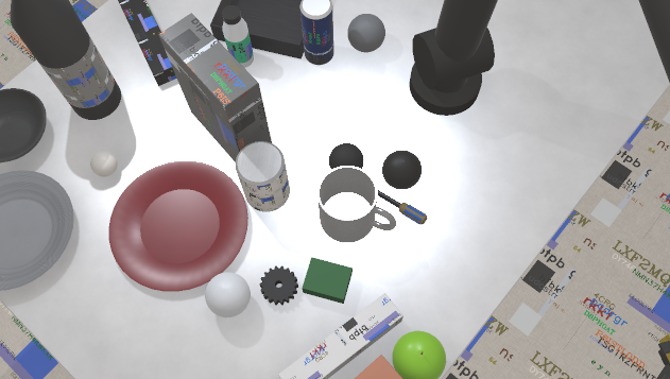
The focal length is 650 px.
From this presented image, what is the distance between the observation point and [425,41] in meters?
1.00

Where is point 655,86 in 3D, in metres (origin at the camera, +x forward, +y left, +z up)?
(1.125, -0.550, 0.177)

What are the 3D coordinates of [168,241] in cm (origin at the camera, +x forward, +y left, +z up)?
(101.8, 26.5, -8.3)

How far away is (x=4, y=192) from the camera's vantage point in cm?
105.0

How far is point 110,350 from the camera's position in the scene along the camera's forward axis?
3.126 feet

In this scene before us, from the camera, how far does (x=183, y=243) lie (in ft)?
3.33

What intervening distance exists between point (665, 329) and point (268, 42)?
4.222 feet

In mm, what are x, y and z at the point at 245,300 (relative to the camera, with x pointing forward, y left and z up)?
(935, 130, -162)

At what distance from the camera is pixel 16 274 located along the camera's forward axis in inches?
39.06

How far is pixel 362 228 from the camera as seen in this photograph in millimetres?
978

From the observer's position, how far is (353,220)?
93.0 centimetres

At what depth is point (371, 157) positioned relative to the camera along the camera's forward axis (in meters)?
1.08

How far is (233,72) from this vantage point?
0.89 m
